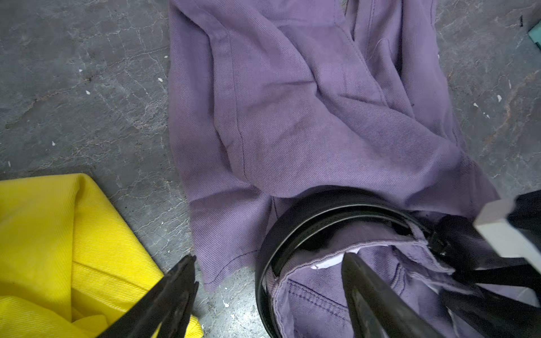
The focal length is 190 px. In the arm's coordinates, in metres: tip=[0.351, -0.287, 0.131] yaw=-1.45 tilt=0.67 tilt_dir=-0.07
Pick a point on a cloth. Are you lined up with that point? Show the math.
Cloth: at (308, 94)
Going straight down, the gripper lands at: (256, 234)
Offset right in the image ≈ 0.045 m
Offset up in the image ≈ 0.123 m
Image right, in the arm's axes = (cos(yaw), sin(yaw)) = (cos(-1.45), sin(-1.45)) = (0.121, -0.993)
Image up, in the arm's axes = (-sin(yaw), cos(yaw)) = (0.993, 0.121)
Move = offset right × image right + offset up × image up = 0.045 × (0.121, -0.993) + 0.123 × (0.993, 0.121) = (0.128, -0.030) m
New position = tip + move = (0.351, -0.287) + (0.128, -0.030) = (0.479, -0.317) m
Distance to move = √(0.128² + (-0.030)²) = 0.131 m
Lined up (within 0.02 m)? 0.131 ≥ 0.02, so no
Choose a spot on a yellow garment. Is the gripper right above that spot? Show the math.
Yellow garment: at (77, 268)
Going straight down, the gripper lands at: (256, 234)
Offset right in the image ≈ -0.164 m
Offset up in the image ≈ -0.027 m
Image right, in the arm's axes = (cos(yaw), sin(yaw)) = (cos(-1.45), sin(-1.45)) = (0.121, -0.993)
Image up, in the arm's axes = (-sin(yaw), cos(yaw)) = (0.993, 0.121)
Move = offset right × image right + offset up × image up = -0.164 × (0.121, -0.993) + (-0.027) × (0.993, 0.121) = (-0.047, 0.160) m
New position = tip + move = (0.351, -0.287) + (-0.047, 0.160) = (0.304, -0.127) m
Distance to move = √((-0.047)² + 0.160²) = 0.167 m
Lined up (within 0.02 m)? 0.167 ≥ 0.02, so no
